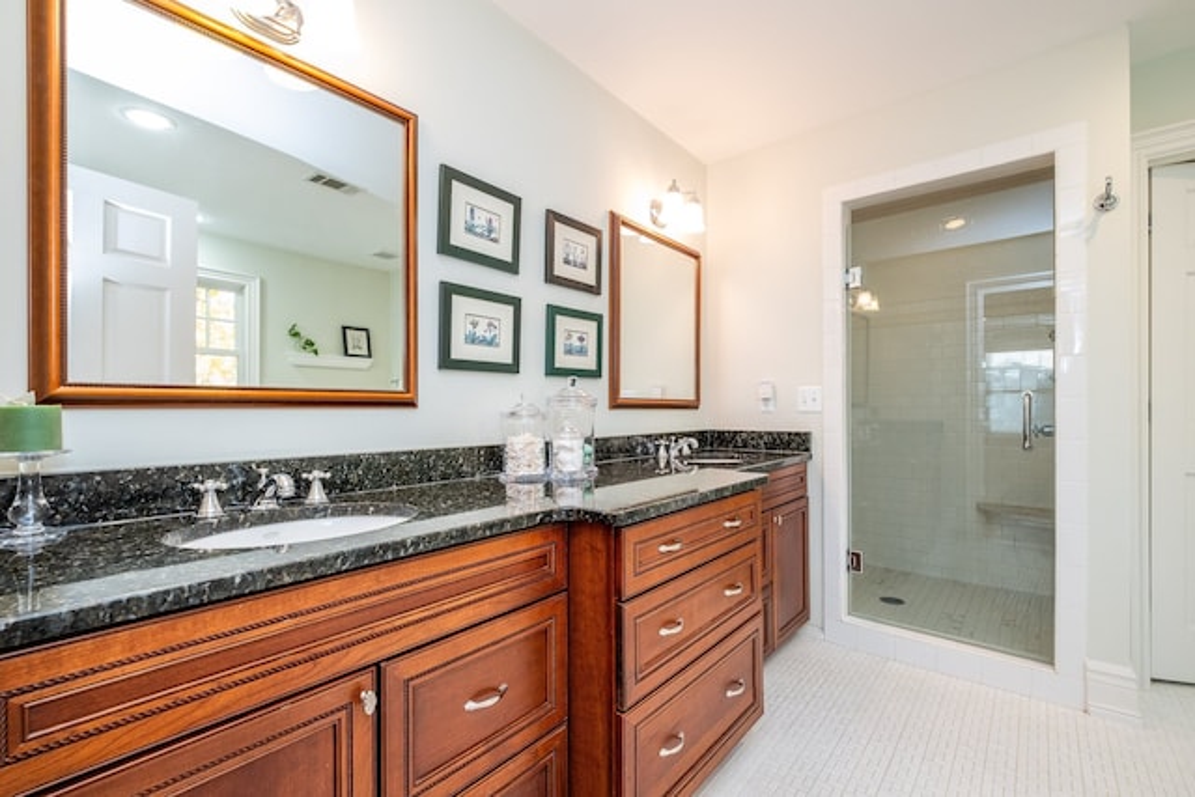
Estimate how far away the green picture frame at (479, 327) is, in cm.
180.7
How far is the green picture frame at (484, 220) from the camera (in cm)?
180.1
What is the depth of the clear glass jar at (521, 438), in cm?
170.7
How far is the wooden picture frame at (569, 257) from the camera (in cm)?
218.2
